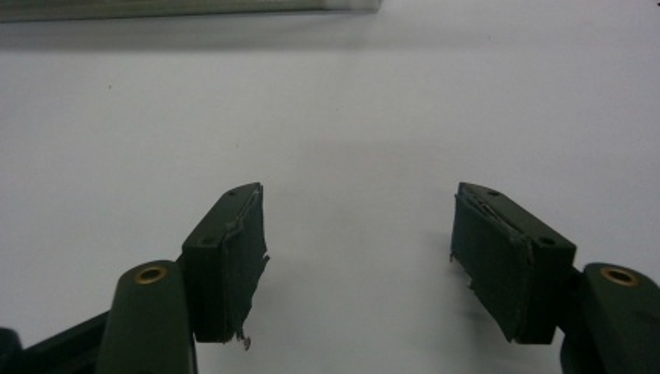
z offset the point at (307, 119) from the point at (648, 265) = 6cm.
line length the point at (330, 304) to the point at (167, 161) = 11cm.
far object the point at (330, 304) vs the point at (318, 147) = The point at (318, 147).
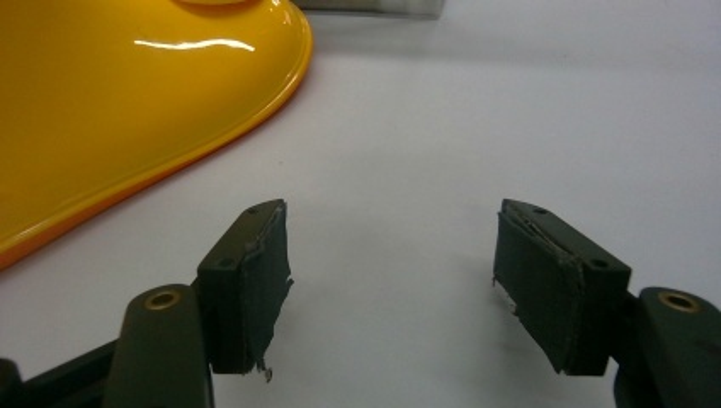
z offset the point at (262, 34) from the point at (97, 388) = 11cm.
line length the point at (681, 240) to the point at (97, 388) = 16cm.
far object the point at (244, 167) vs the point at (681, 240) = The point at (244, 167).
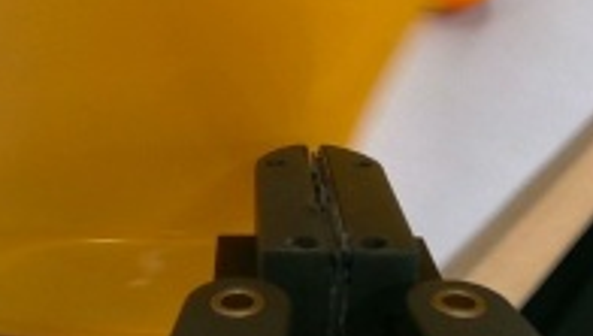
z offset the point at (428, 77) from the point at (328, 207) = 15cm.
line length the point at (195, 128) to the point at (464, 52) = 15cm.
far object the point at (434, 228) vs the point at (385, 328) = The point at (434, 228).
